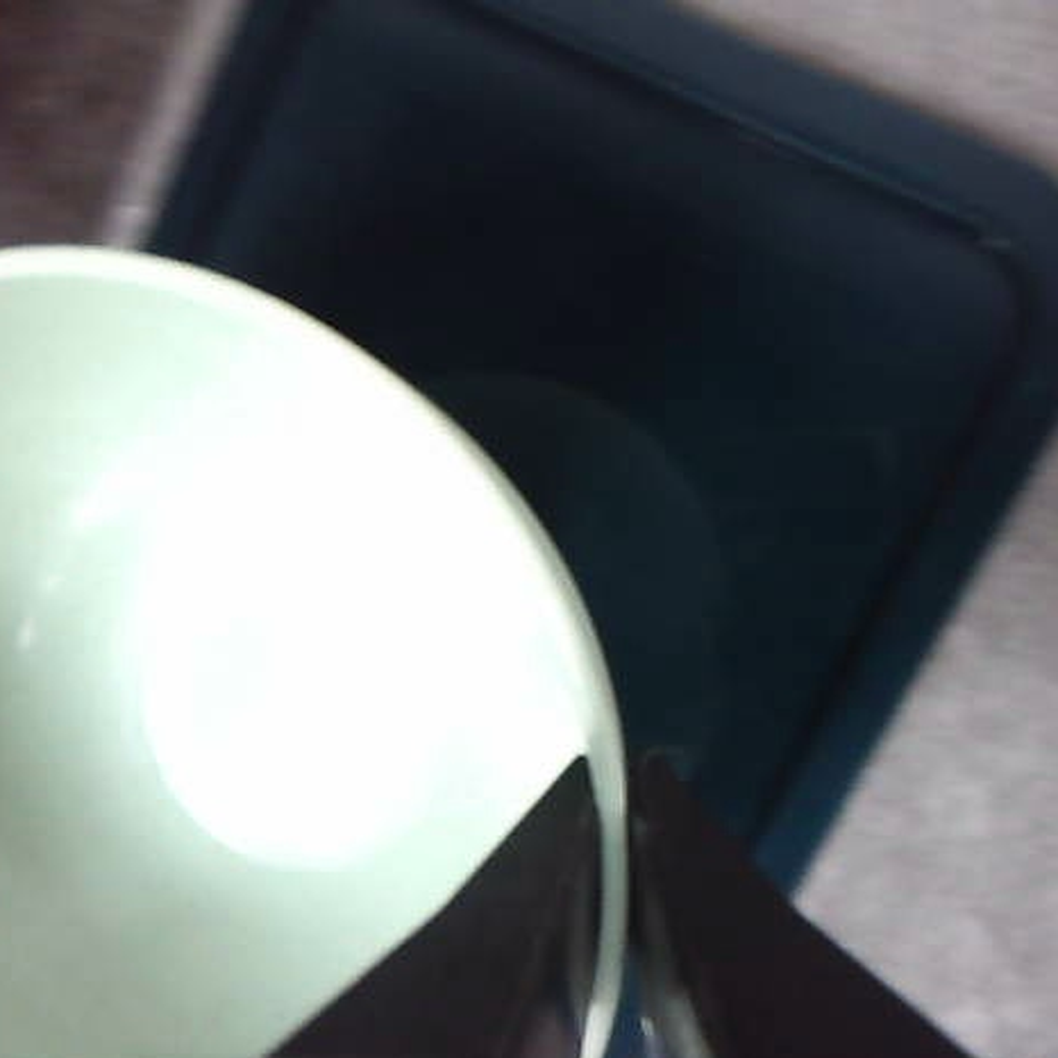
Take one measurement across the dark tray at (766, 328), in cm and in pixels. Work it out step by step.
Physical size: about 15.6 cm
Edge pixels: (200, 127), (972, 560)
Size in pixels = sqrt((972 - 200)^2 + (560 - 127)^2) = 885 px
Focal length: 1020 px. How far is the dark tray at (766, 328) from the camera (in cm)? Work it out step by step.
Depth = focal length * physical size / size in pixels = 1020 * 15.6 / 885 = 18.0 cm
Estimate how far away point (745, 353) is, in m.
0.173
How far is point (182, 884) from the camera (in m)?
0.157
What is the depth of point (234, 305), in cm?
10.7
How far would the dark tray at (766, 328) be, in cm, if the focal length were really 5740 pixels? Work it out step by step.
Depth = focal length * physical size / size in pixels = 5740 * 15.6 / 885 = 101.2 cm
